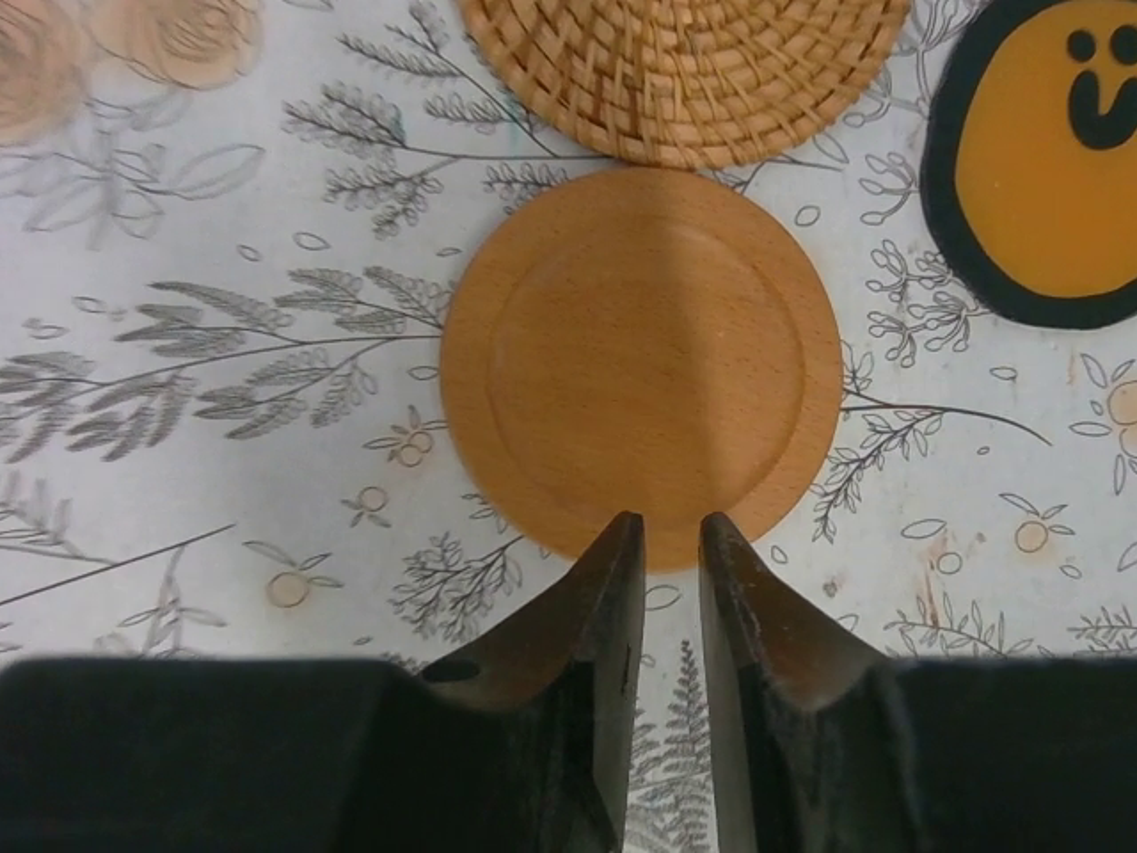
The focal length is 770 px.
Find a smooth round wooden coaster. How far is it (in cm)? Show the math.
Pixel: (638, 372)
Edge pixels: (445, 335), (840, 398)
Size in the image = sqrt((840 - 445)^2 + (398 - 335)^2) = 400 px
Physical size: about 9.0 cm
Distance from the camera = focal length * physical size / size in the image = 770 * 9.0 / 400 = 17.3 cm
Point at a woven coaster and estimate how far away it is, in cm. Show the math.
Pixel: (686, 84)
Edge pixels: (507, 84), (866, 84)
Size in the image = 866 - 507 = 359 px
Physical size: about 8.1 cm
Distance from the camera = focal length * physical size / size in the image = 770 * 8.1 / 359 = 17.4 cm
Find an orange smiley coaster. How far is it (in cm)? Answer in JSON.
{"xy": [1089, 150], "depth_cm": 18.4}
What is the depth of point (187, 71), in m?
0.160
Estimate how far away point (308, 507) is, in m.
0.169
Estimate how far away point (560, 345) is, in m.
0.168
